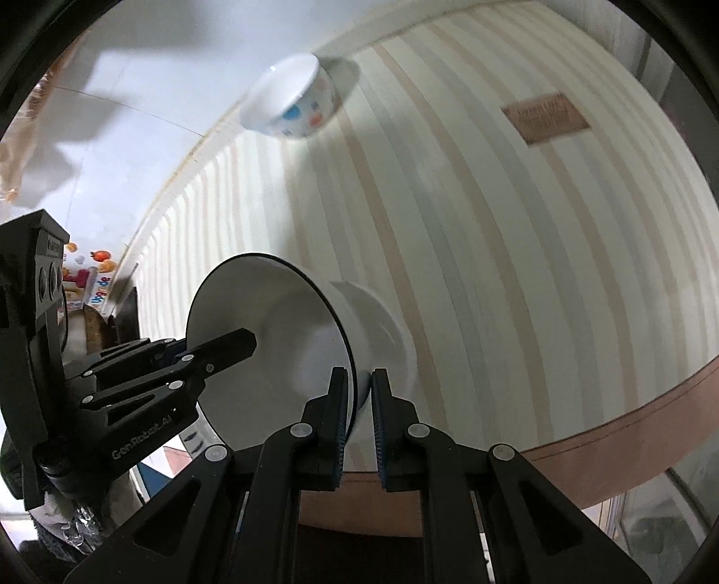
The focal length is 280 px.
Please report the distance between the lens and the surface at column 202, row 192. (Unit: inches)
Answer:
14.4 in
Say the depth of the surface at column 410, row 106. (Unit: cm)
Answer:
20.9 cm
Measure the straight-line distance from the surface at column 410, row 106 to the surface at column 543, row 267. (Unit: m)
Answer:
0.185 m
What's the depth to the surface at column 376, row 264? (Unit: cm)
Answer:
22.3 cm
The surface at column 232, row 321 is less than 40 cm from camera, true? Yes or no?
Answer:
Yes
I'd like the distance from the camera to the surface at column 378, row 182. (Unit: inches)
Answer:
8.8 in
